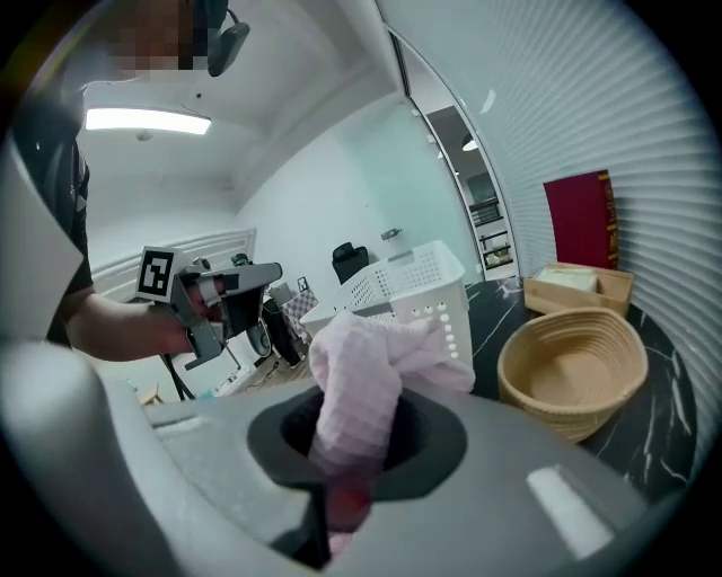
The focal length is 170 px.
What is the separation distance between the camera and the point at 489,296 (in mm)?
470

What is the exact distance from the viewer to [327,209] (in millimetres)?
2013

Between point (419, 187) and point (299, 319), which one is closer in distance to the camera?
point (419, 187)

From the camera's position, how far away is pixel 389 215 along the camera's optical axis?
5.867 ft

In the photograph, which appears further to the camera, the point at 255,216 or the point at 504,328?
the point at 255,216

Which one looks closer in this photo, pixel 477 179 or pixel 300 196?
pixel 300 196

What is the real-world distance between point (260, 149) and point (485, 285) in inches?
130.99

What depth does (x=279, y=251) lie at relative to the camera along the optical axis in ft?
8.41

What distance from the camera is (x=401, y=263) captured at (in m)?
0.52

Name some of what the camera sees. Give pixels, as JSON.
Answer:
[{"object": "garment", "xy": [361, 382]}, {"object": "basket", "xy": [413, 287]}, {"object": "bowl", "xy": [570, 365]}]

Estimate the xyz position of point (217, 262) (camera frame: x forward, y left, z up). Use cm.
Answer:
(234.3, 241.4, 44.2)

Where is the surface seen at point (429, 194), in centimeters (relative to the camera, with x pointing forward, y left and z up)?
(155.7, -70.0, 96.9)

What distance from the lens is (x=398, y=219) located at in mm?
1769

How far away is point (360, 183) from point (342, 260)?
0.95 m

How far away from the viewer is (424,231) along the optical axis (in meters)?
1.72

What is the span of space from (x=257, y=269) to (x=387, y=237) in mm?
1737

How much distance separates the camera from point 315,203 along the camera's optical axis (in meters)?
2.04

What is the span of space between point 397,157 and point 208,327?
6.707 feet
